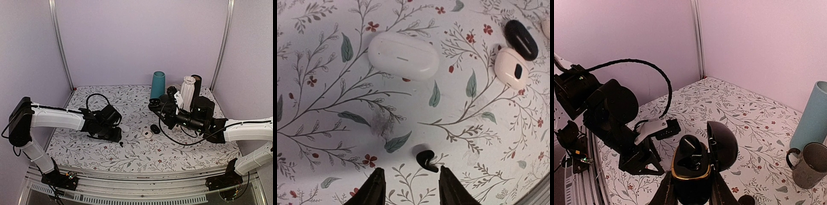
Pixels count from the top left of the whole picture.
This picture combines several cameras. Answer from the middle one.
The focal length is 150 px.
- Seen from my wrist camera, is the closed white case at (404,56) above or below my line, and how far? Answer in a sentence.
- Jog 6.9 cm up.
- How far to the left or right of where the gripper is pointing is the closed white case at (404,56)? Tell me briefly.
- 0.8 cm to the left, more or less.
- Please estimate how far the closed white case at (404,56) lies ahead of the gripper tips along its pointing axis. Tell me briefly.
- Approx. 6.1 cm.
